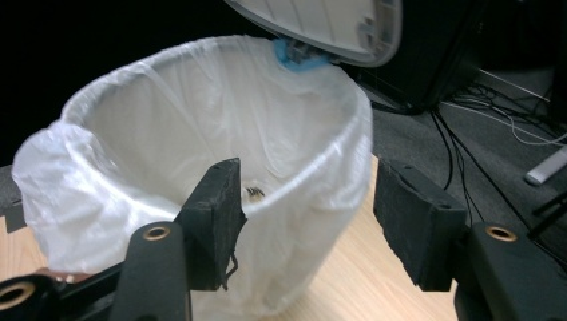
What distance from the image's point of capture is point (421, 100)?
5.231 ft

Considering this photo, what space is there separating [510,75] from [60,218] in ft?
7.642

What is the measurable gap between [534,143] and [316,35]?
1877mm

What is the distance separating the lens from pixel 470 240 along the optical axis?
0.066m

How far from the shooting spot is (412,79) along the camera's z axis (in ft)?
5.138

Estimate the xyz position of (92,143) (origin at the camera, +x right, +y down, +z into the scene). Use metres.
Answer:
(-0.118, -0.010, 0.180)

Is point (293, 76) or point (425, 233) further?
point (293, 76)

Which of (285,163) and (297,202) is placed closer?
(297,202)

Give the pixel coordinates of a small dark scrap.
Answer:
(254, 193)

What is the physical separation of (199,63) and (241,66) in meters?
0.041

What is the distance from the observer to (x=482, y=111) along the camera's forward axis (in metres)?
1.754

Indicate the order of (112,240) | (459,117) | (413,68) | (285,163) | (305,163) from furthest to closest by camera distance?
(459,117) > (413,68) > (285,163) > (305,163) > (112,240)

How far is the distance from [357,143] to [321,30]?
0.098m

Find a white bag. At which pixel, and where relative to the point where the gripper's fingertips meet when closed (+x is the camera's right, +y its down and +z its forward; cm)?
[201, 134], offset (-10.4, -3.7, 22.6)

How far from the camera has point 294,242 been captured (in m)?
0.209

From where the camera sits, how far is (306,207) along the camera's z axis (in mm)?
187

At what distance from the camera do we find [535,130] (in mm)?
1651

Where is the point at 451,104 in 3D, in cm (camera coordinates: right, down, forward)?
(103.3, -33.9, 177.4)

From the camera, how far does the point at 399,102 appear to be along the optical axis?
169.4 centimetres
